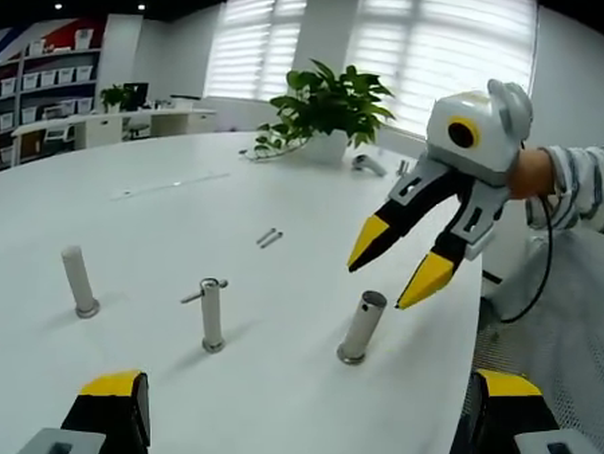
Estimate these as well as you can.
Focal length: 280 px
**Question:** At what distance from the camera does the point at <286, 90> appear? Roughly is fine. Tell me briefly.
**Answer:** Estimated at 3.0m.

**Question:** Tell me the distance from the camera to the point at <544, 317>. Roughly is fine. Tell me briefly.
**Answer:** Maybe 0.2m.

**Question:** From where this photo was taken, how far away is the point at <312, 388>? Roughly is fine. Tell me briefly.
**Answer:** It's roughly 0.2m from the lens.

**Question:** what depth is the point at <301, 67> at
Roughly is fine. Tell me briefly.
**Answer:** Maybe 2.8m.

